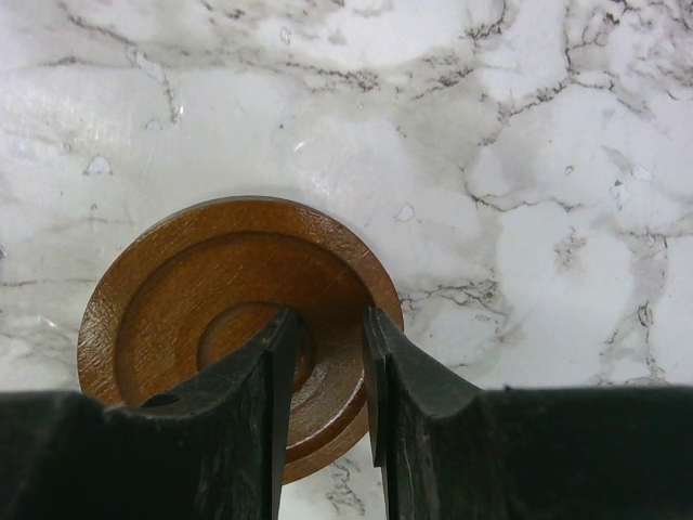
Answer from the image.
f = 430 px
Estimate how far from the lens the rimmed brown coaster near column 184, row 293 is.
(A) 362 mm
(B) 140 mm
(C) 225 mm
B
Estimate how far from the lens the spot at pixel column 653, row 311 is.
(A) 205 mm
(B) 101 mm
A
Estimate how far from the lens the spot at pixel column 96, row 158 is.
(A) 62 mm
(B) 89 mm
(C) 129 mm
C
